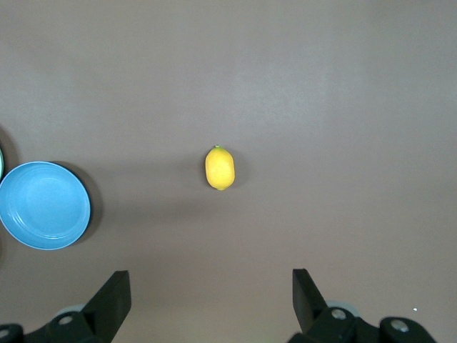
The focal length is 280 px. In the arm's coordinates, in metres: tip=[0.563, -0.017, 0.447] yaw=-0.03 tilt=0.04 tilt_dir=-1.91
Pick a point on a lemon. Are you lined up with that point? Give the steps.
Lemon: pixel (219, 166)
Spot straight below the gripper: (224, 173)
Offset right in the picture ≈ -0.010 m
Offset up in the picture ≈ 0.015 m
Picture right, in the arm's axes = (cos(yaw), sin(yaw)) = (cos(-0.03), sin(-0.03)) = (1.000, -0.030)
Picture up, in the arm's axes = (-sin(yaw), cos(yaw)) = (0.030, 1.000)
Move = offset right × picture right + offset up × picture up = -0.010 × (1.000, -0.030) + 0.015 × (0.030, 1.000) = (-0.010, 0.015) m
New position = tip + move = (0.563, -0.017) + (-0.010, 0.015) = (0.553, -0.002) m
Length of the move = √((-0.010)² + 0.015²) = 0.018 m
Lined up (within 0.02 m)? 0.018 < 0.02, so yes
